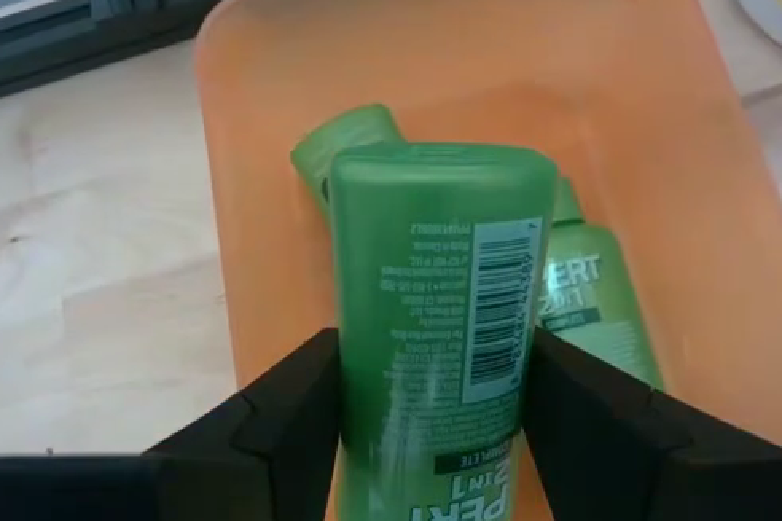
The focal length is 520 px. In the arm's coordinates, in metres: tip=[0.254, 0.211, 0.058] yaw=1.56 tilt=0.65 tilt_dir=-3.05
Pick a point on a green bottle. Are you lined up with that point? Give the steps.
Green bottle: at (434, 335)
Spot straight below the gripper: (433, 342)
Offset right in the picture ≈ -0.001 m
Offset up in the picture ≈ -0.003 m
Picture right, in the arm's axes = (cos(yaw), sin(yaw)) = (cos(1.56), sin(1.56)) = (0.011, 1.000)
Picture up, in the arm's axes = (-sin(yaw), cos(yaw)) = (-1.000, 0.011)
Move = offset right * picture right + offset up * picture up = -0.001 * (0.011, 1.000) + (-0.003) * (-1.000, 0.011) = (0.003, -0.001) m
Target = tip + move = (0.254, 0.211) + (0.003, -0.001) = (0.257, 0.210) m
Distance to move = sqrt(0.003^2 + (-0.001)^2) = 0.003 m
Lined up (within 0.02 m)? 0.003 < 0.02, so yes
